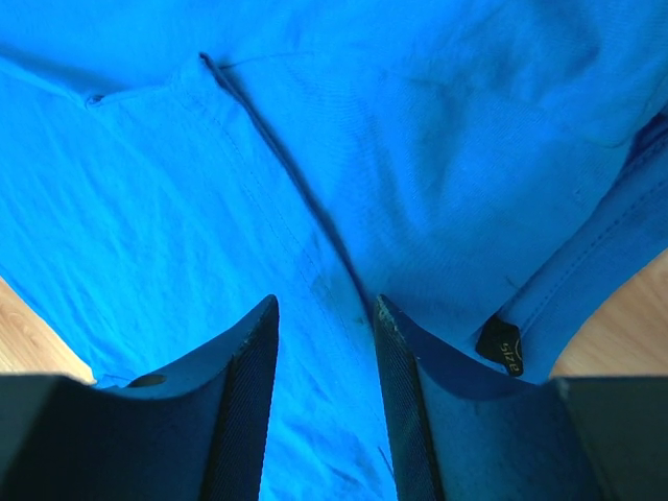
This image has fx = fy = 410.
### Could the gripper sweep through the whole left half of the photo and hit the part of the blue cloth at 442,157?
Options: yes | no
no

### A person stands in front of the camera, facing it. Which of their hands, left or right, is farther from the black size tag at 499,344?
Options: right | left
right

